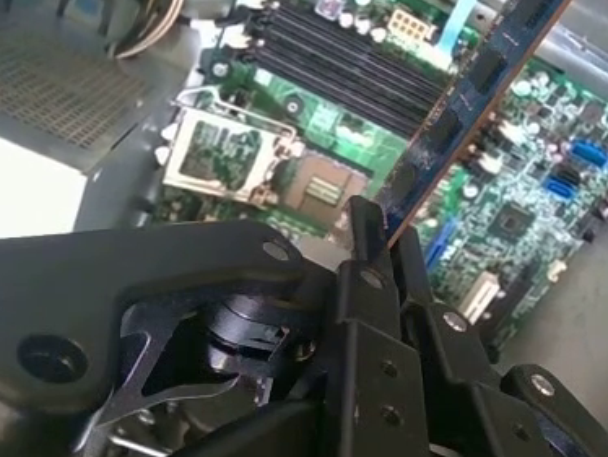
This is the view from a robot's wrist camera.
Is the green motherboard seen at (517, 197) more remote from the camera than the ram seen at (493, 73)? yes
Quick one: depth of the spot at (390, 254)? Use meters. 0.150
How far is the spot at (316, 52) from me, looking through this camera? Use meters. 0.340
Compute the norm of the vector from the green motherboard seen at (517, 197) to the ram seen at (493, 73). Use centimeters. 24.3
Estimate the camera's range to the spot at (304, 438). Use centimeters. 8.1
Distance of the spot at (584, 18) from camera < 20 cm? no
